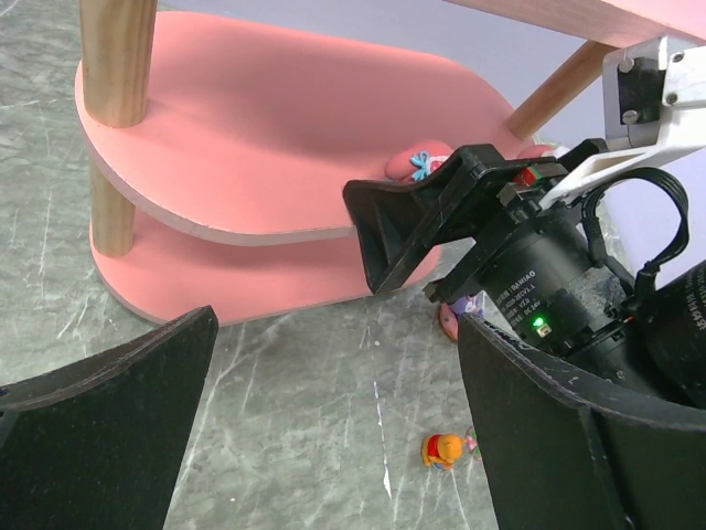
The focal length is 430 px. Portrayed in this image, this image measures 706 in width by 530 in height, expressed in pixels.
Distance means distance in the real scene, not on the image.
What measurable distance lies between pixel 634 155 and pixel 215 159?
213 mm

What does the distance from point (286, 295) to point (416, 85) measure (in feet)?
0.753

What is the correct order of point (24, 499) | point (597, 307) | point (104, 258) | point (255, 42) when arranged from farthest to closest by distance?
point (104, 258) > point (255, 42) > point (597, 307) > point (24, 499)

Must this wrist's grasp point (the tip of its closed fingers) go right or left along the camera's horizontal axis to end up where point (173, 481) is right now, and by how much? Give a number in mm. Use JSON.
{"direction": "left", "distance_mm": 43}

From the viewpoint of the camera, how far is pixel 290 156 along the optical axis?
0.279 metres

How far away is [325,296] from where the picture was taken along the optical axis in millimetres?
446

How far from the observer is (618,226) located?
862 mm

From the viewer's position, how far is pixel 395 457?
0.433 metres

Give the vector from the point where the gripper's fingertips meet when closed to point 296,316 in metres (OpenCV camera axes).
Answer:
(-0.052, 0.033, 0.302)

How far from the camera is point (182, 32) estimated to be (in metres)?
0.283

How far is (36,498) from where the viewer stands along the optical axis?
2.69 inches

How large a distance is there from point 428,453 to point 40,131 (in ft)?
1.629

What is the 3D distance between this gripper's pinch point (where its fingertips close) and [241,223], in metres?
0.114

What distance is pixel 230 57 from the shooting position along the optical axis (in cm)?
29.4

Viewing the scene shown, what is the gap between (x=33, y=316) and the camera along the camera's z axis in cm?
34.5

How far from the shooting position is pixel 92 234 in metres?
0.383

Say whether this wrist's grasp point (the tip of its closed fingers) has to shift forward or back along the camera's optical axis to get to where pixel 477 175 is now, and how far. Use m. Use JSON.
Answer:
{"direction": "forward", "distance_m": 0.025}

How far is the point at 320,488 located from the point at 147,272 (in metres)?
0.246

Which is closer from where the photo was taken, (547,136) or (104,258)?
(104,258)

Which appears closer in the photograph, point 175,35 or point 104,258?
point 175,35

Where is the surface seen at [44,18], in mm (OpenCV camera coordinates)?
(-334, -272, 466)

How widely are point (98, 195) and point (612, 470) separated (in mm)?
332

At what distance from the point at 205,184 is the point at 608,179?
0.208 meters

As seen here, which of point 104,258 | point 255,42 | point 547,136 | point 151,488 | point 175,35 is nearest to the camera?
point 151,488

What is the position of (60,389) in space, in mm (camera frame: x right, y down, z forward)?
(-54, 22, 79)

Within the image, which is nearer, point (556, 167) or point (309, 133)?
point (556, 167)

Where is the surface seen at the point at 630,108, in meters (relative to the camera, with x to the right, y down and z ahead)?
(0.117, -0.067, 0.179)
